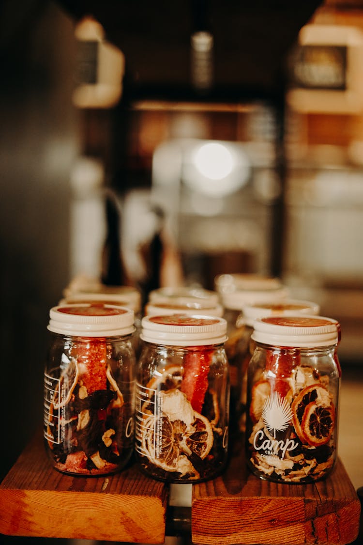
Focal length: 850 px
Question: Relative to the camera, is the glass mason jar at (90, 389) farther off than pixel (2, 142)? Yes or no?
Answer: No.

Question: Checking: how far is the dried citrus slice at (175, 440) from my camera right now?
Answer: 27.1 in.

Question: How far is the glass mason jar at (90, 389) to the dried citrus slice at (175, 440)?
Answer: 3.2 in.

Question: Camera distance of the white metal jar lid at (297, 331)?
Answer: 27.6 in.

